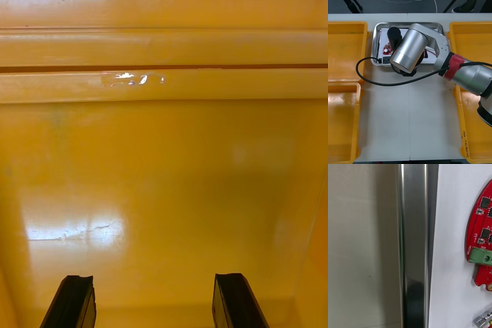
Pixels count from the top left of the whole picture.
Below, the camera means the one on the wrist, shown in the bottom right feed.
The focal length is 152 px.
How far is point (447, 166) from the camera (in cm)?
11.2
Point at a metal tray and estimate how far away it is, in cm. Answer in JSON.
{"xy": [413, 239], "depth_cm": 6.6}
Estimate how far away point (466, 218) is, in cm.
12.8
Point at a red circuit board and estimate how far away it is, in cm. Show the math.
Pixel: (488, 239)
Edges: (488, 182), (488, 290)
Size in pixels = 290 - 182 = 108 px
Real size: about 9.5 cm
Depth = focal length * real size / size in pixels = 152 * 9.5 / 108 = 13.4 cm
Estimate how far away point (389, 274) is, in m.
0.115
